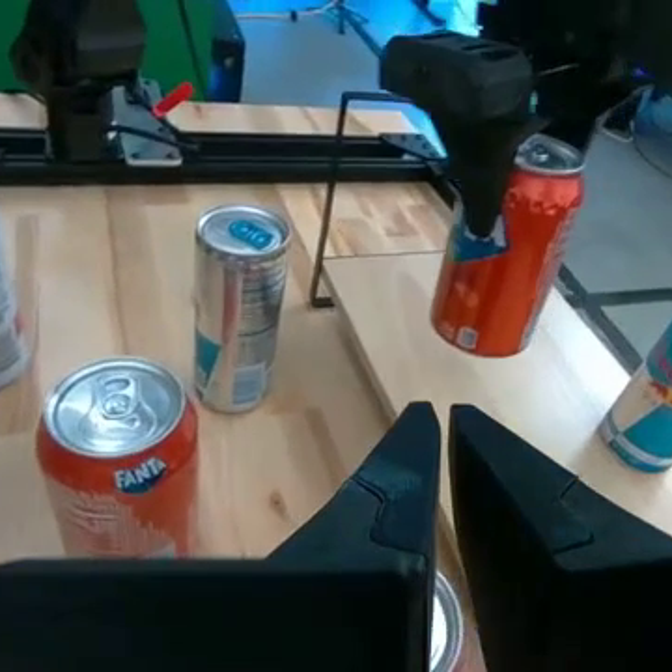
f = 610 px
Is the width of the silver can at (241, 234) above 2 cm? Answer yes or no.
yes

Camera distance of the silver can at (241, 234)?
34.1 cm

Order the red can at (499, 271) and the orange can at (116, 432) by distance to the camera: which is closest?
the orange can

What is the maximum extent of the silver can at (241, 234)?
13.6 cm

